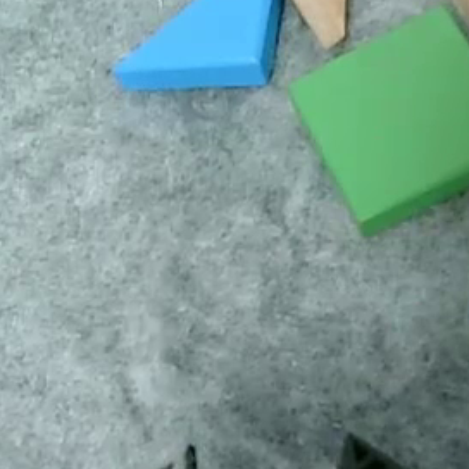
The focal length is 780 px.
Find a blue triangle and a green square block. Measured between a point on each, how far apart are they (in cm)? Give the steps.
Blue triangle: at (218, 43), depth ~ 16.1 cm
Green square block: at (406, 114), depth ~ 14.6 cm
Difference across the image ~ 4.0 cm
Depth difference = 16.1 - 14.6 = 1.5 cm
Total distance = sqrt(difference across the image**2 + depth difference**2) = sqrt(4.0**2 + 1.5**2) = 4.3 cm
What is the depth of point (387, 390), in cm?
14.2
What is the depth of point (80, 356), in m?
0.160
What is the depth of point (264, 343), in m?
0.151
